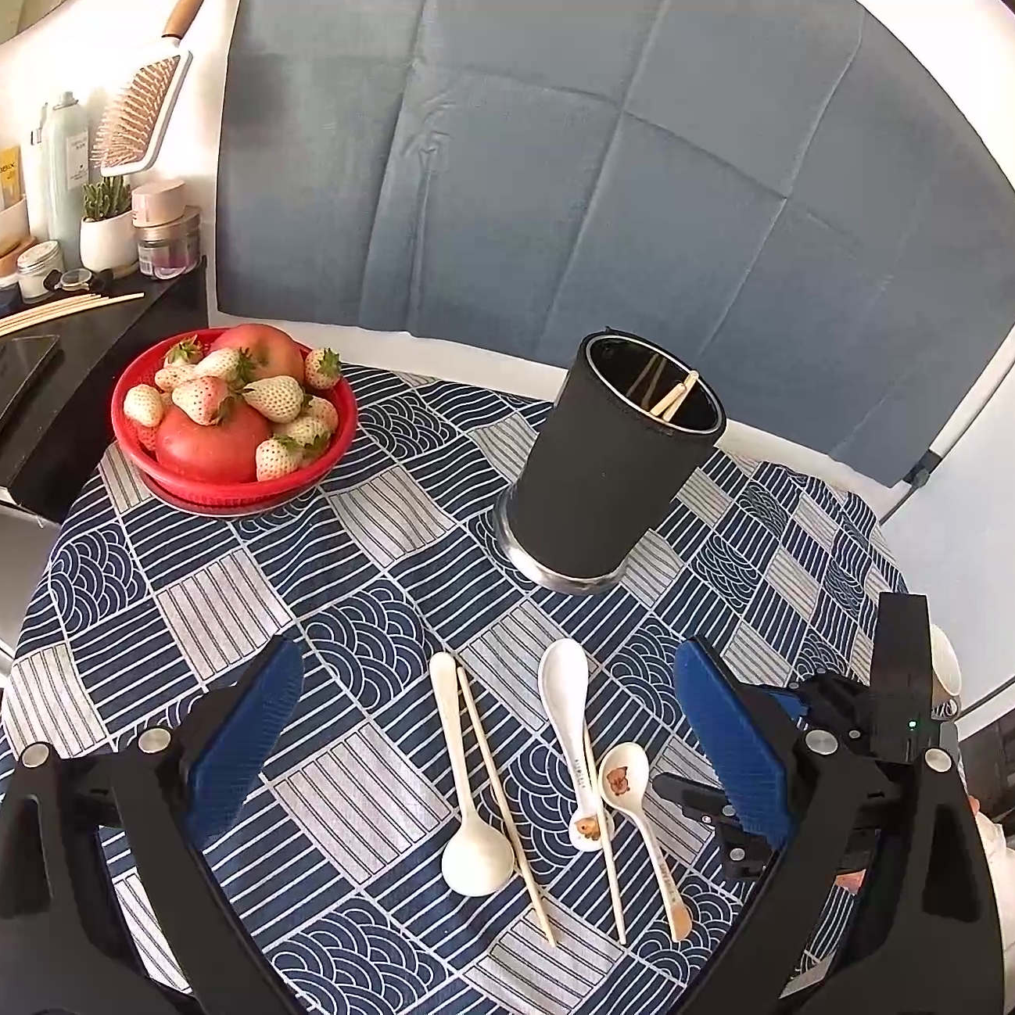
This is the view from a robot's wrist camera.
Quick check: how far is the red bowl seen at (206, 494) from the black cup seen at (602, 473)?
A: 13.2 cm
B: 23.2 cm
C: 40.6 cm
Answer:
B
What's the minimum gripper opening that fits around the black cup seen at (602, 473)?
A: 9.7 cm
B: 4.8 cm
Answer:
A
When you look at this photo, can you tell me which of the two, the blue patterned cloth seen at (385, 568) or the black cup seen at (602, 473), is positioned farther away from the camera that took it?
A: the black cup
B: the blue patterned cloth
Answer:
B
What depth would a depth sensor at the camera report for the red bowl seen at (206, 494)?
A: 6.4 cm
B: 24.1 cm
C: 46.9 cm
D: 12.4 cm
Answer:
B
